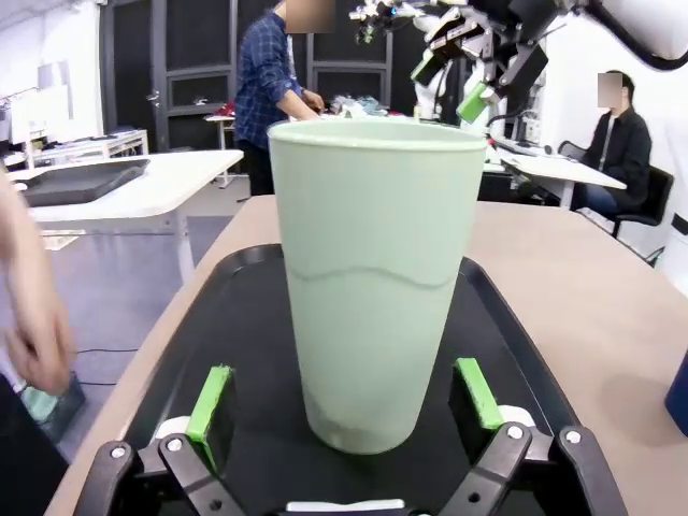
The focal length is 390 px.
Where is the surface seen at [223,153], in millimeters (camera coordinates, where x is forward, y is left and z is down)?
(1082, 355, -333)

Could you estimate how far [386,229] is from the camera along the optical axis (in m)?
0.127

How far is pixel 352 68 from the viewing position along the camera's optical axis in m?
4.166

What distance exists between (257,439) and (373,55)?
4671 millimetres

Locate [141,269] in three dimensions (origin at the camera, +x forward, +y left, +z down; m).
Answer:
(2.284, 1.301, 0.022)

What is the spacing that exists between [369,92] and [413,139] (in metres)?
4.596

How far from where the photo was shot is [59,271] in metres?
2.192

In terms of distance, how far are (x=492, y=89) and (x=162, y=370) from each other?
1.155 feet

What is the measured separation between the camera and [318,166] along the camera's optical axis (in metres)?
0.120

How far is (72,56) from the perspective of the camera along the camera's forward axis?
144.12 inches

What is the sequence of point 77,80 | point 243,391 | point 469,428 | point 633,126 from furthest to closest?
point 77,80
point 633,126
point 243,391
point 469,428

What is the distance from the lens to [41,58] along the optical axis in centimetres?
354.7

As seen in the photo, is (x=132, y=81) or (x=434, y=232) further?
(x=132, y=81)

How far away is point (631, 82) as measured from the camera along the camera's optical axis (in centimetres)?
176.7

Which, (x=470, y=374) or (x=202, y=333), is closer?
(x=470, y=374)

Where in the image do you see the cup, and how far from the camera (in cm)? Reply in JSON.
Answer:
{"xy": [372, 280], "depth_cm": 13.8}

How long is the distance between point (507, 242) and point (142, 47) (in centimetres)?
522.7

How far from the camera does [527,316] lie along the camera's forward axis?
32.5 centimetres
